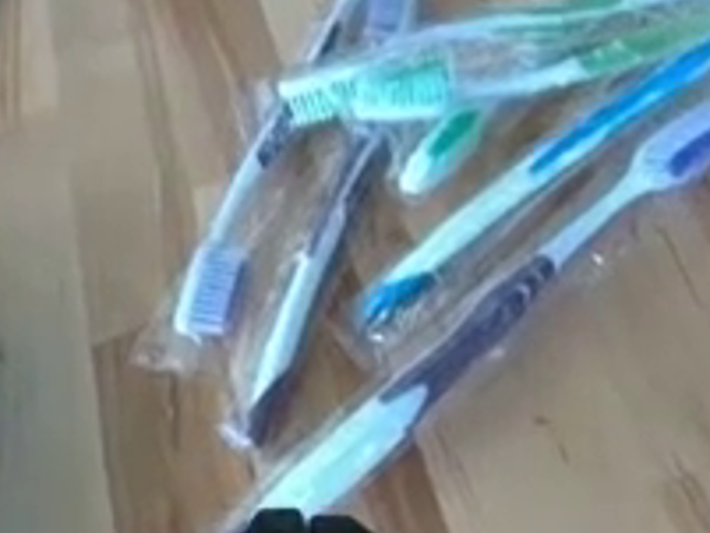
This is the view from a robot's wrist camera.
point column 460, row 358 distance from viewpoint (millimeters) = 305
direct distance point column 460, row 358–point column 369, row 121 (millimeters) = 95
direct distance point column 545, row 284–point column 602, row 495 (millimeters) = 65
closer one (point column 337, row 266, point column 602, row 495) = point column 602, row 495
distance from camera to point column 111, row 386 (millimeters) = 346
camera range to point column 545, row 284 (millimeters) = 314
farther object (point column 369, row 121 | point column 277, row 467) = point column 369, row 121
